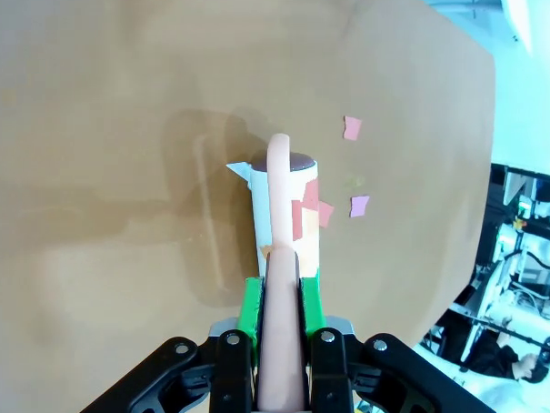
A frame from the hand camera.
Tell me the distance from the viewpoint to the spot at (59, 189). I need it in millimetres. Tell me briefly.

Looks like 141 millimeters.

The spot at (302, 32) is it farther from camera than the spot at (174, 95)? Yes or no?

Yes

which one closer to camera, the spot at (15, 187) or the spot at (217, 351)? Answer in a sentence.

Pretty sure it's the spot at (217, 351).

